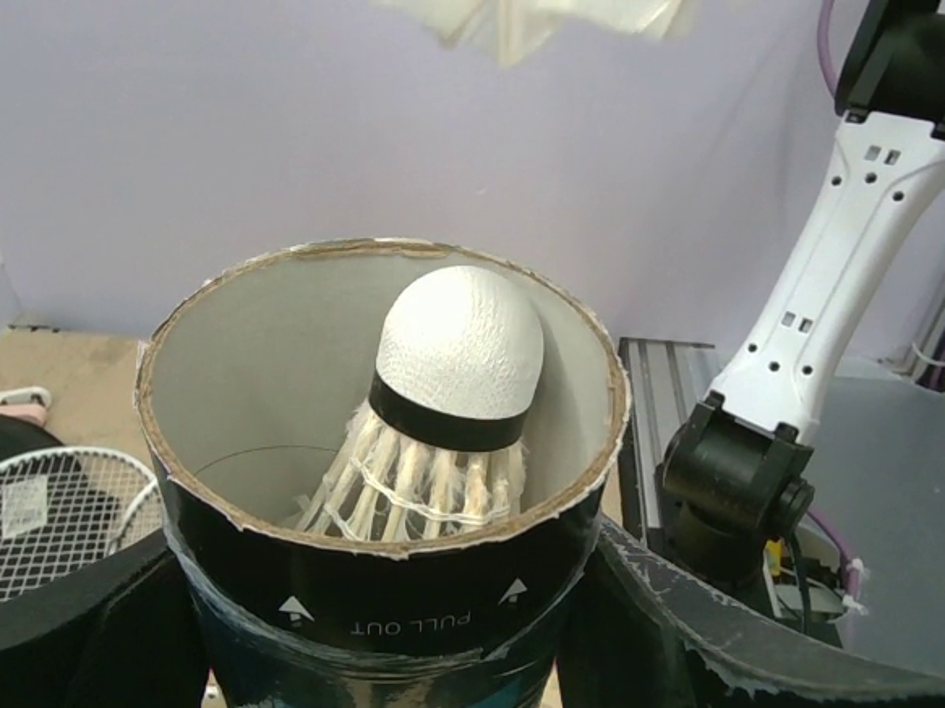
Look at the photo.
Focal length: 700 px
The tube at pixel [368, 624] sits 2.5 in from the gripper's fingertips.
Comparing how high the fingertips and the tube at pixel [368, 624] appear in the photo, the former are higher.
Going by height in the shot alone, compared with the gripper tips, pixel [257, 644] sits lower.
